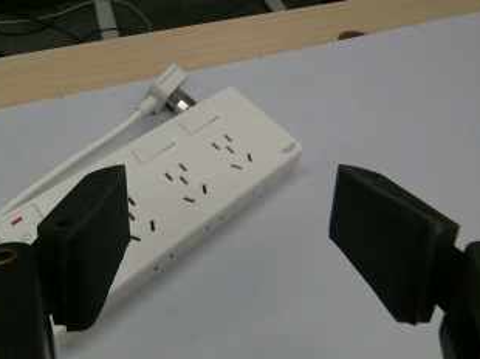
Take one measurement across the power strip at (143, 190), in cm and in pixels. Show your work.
True size ≈ 8.7 cm
Opposite edges: (119, 151), (183, 253)
Apparent size = √((183 − 119)² + (253 − 151)²) = 120 px
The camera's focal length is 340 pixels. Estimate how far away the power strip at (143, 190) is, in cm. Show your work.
Depth = focal length × true size / apparent size = 340 × 8.7 / 120 = 24.6 cm
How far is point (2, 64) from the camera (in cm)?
34.6
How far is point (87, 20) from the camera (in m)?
1.341
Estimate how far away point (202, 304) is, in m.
0.216
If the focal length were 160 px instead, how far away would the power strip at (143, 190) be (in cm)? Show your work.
Depth = focal length × true size / apparent size = 160 × 8.7 / 120 = 11.6 cm
